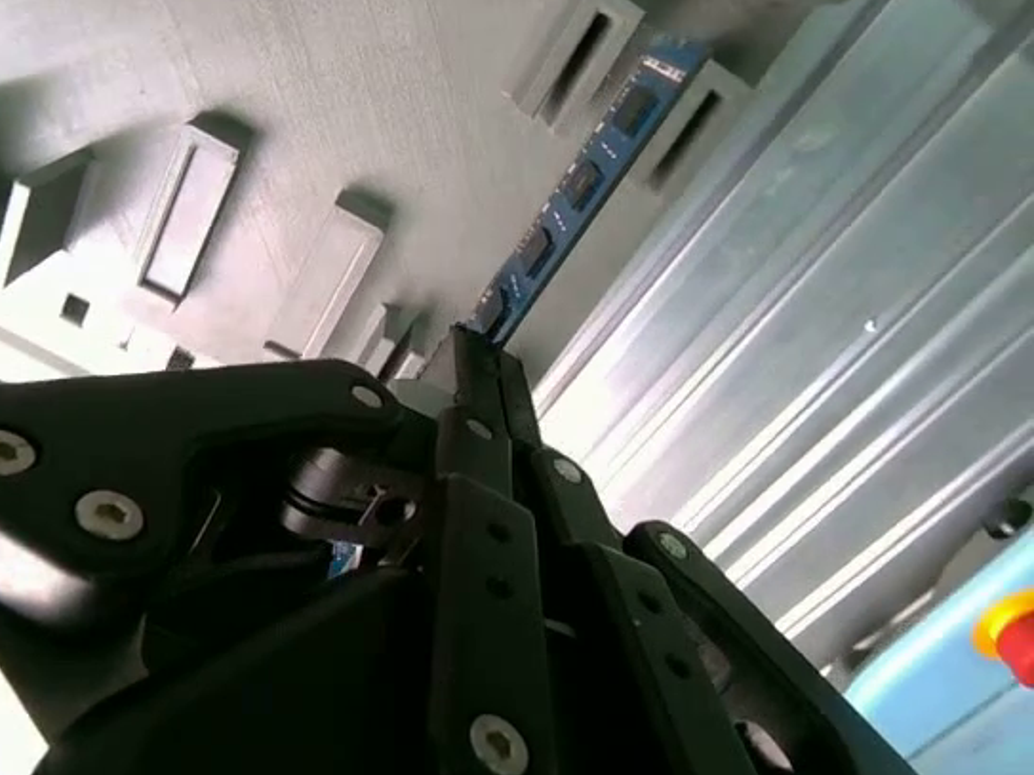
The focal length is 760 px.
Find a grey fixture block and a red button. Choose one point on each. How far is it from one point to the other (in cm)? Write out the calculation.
Grey fixture block: pixel (202, 164), depth ≈ 21.8 cm
Red button: pixel (1015, 644), depth ≈ 25.9 cm
Gap across the image ≈ 31.0 cm
Depth gap = 25.9 − 21.8 = 4.1 cm
Total distance = √(gap across the image² + depth gap²) = √(31.0² + 4.1²) = 31.3 cm
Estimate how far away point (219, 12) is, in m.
0.205
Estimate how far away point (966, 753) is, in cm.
31.7
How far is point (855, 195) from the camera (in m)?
0.234
